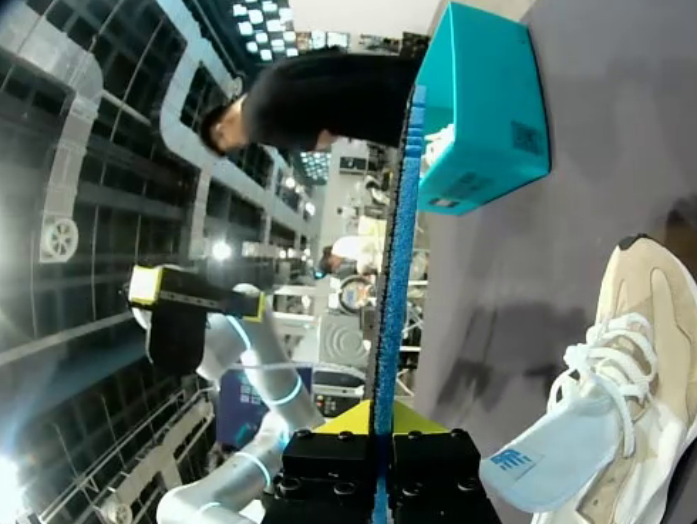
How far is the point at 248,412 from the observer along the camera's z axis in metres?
1.729

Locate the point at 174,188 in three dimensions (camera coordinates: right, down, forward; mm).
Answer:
(-3754, -1634, 5524)

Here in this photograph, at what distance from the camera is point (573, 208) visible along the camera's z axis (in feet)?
0.884

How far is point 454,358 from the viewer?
23.79 inches

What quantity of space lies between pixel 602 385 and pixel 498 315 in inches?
13.12

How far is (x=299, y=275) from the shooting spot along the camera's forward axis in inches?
288.18

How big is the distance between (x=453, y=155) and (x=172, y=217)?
6.598 metres

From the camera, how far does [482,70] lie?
315mm

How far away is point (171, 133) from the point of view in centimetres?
466.9

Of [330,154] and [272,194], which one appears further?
[272,194]

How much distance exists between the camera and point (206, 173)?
19.955ft

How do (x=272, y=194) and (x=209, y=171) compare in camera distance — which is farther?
(x=272, y=194)

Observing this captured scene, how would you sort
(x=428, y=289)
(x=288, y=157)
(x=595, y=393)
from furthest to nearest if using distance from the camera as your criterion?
(x=288, y=157), (x=428, y=289), (x=595, y=393)

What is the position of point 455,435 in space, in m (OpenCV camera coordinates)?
(0.033, 0.055, 0.079)

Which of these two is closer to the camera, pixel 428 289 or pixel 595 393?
pixel 595 393

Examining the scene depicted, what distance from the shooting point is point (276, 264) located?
7421mm

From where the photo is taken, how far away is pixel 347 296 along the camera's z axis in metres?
3.300

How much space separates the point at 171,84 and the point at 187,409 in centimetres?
714.4

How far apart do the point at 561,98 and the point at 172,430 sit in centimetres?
782.2

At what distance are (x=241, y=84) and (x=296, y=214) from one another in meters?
3.769

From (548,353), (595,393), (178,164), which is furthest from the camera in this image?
(178,164)

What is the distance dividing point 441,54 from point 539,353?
0.563 m

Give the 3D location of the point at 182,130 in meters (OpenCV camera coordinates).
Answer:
(-3.393, -2.707, 4.982)
